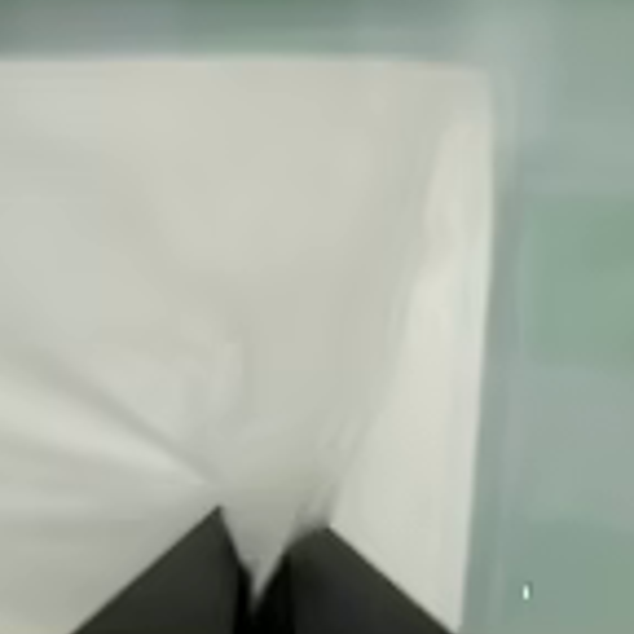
Input: If you stretched a string from the spot at (x=191, y=592) straight to the spot at (x=226, y=587), how long would it be? Use a full sentence.
Output: The vector from the spot at (x=191, y=592) to the spot at (x=226, y=587) has a length of 0.3 inches.
Input: From the camera, how far is the spot at (x=226, y=587)? Use a full sentence.
Output: The spot at (x=226, y=587) appears at a camera distance of 5.9 inches.
Input: How distant is the spot at (x=28, y=28) from the spot at (x=512, y=178)? Use a full sentence.
Output: Between the spot at (x=512, y=178) and the spot at (x=28, y=28), the distance is 5.0 inches.
Input: From the camera, how far is the spot at (x=28, y=28)? Use a full sentence.
Output: The spot at (x=28, y=28) is at a depth of 10.1 inches.
